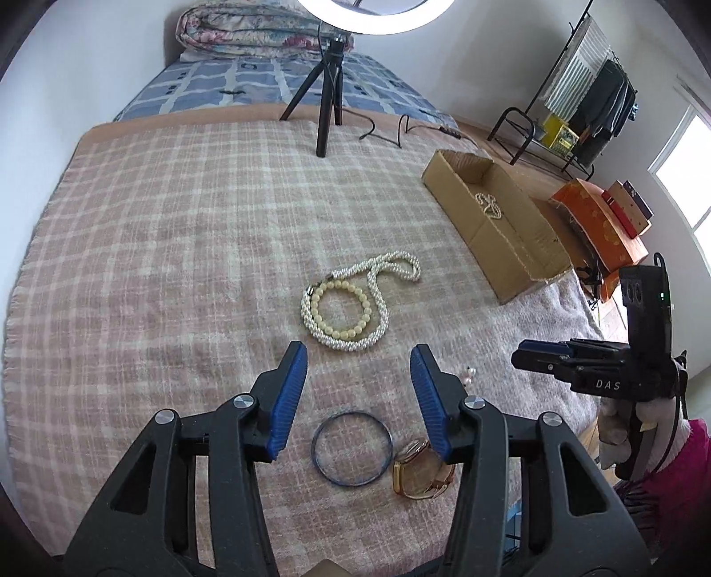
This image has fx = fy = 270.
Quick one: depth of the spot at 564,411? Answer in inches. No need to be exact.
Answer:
approx. 10 inches
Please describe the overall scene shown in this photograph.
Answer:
The photograph shows a room in which a checked cloth is spread over a wide surface, with jewellery-like items and an open cardboard box resting on it. Black gripper fingers with blue pads extend into the foreground, and a gloved hand holds another black device at the right. A ring light on a tripod, folded bedding, a clothes rack and a bright window are visible farther back.
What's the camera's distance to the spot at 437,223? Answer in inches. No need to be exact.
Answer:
approx. 15 inches
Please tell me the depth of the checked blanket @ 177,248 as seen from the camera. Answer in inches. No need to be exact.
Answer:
approx. 10 inches
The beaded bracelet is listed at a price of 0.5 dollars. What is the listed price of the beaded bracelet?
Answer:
0.5 dollars
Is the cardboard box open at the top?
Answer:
Yes, it is open.
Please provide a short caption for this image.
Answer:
A gripper is positioned above assorted accessories on a checked cloth in a bright room.
